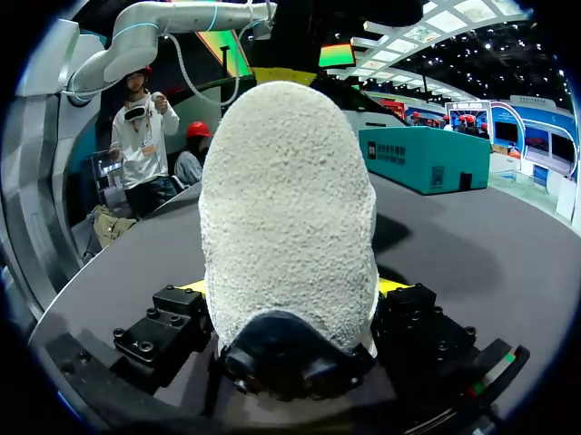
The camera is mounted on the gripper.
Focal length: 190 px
- What's the distance to the shoe at pixel (289, 208) from the camera position?
- Approximately 0.057m
- What's the distance to the spot at (403, 279) from the camera position?
- Approximately 0.138m
- What's the distance to the spot at (176, 83) from the camera position?
- Approximately 2.242m
- What's the distance to the spot at (211, 275) from the camera position?
- Approximately 0.061m
- What's the distance to the spot at (398, 144) from the camera position?
- Approximately 0.394m
- What's the distance to the spot at (373, 108) from the camera position?
- Approximately 2.375m
- Depth-wise, which is further back, the spot at (413, 82) or the spot at (171, 277)?
- The spot at (413, 82)
- What's the 3D distance the spot at (171, 277) to the shoe at pixel (289, 208)?
- Approximately 0.180m
